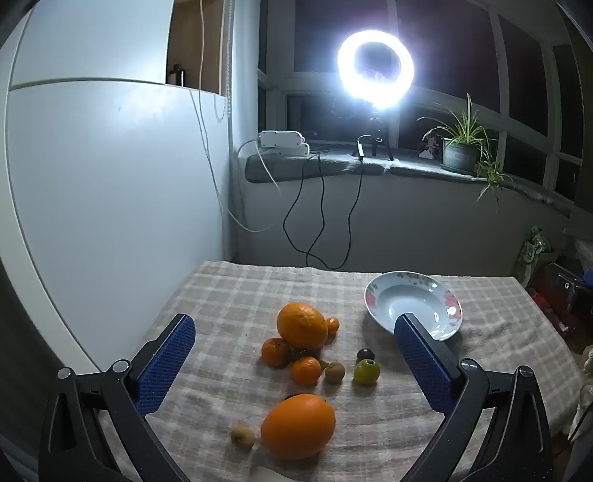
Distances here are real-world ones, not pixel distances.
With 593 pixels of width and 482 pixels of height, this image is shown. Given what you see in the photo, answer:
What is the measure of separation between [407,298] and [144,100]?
57.7cm

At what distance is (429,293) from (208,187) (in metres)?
0.558

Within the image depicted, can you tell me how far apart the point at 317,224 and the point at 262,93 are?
91.1 cm

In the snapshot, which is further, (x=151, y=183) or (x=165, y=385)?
(x=151, y=183)

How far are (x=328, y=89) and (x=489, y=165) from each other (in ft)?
3.381

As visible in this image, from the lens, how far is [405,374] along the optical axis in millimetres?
260

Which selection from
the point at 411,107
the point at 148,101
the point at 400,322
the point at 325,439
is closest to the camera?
the point at 400,322

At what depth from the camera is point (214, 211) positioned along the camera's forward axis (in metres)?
0.616

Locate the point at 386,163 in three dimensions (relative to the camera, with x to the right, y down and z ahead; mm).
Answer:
(267, -231, 646)

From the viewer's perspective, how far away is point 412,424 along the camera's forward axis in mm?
190

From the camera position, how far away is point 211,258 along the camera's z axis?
611 millimetres

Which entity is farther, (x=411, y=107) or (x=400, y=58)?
(x=411, y=107)

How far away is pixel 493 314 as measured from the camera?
336mm

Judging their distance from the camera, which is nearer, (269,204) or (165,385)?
(165,385)

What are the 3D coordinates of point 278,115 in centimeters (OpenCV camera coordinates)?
(-10.6, -74.3, 126.7)

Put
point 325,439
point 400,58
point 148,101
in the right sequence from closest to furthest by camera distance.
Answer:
point 325,439 < point 148,101 < point 400,58

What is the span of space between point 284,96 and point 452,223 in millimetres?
1139

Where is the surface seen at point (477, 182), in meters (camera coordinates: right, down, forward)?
(0.607, -0.200, 0.611)

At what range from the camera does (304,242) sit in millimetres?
762

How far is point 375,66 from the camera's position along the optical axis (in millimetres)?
623

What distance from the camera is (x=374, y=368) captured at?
9.85 inches

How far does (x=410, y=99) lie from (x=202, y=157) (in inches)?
50.29

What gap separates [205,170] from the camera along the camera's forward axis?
1.780 feet
